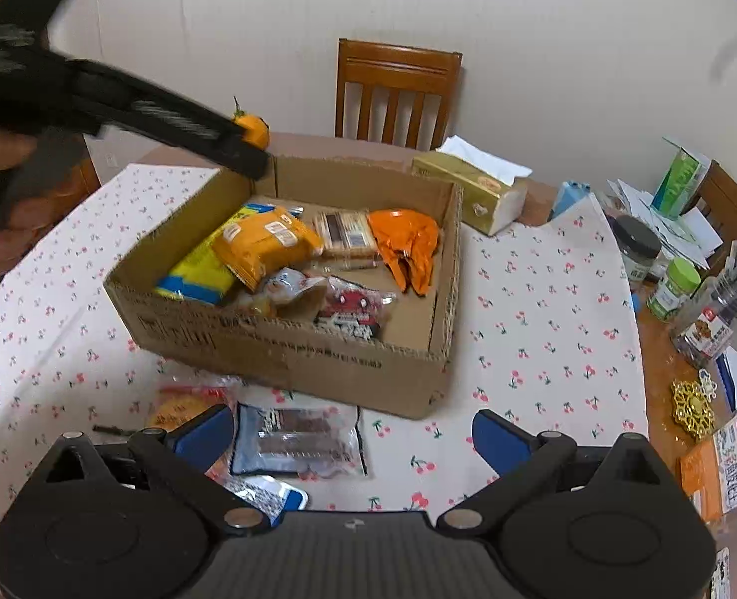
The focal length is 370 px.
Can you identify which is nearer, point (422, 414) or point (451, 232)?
point (422, 414)

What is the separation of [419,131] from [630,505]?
125.0cm

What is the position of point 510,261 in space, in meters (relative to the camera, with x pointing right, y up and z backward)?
(0.164, 0.045, -0.408)

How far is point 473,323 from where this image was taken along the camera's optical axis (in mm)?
334

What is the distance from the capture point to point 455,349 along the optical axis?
31.1cm

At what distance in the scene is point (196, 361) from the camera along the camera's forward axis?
268 mm

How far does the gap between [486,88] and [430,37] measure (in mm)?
247

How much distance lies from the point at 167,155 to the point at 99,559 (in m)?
0.694

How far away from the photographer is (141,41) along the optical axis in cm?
106.1

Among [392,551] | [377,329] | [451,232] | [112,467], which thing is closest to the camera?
[392,551]

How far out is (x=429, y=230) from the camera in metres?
0.382

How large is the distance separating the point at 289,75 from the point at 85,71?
128.0cm

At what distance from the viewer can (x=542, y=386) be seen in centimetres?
29.1

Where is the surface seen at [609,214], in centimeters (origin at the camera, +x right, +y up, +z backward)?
(42.5, 15.6, -54.5)

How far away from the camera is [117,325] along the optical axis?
0.979ft

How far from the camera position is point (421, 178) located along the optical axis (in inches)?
15.33

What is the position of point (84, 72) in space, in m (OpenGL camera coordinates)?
(-0.106, 0.089, -0.089)

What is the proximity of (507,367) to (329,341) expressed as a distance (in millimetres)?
174

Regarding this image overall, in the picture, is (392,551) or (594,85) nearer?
(392,551)

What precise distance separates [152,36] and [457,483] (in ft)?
5.723

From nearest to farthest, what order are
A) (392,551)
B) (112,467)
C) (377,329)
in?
(392,551) → (112,467) → (377,329)

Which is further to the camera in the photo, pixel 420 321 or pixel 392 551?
pixel 420 321

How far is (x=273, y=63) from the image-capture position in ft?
3.645
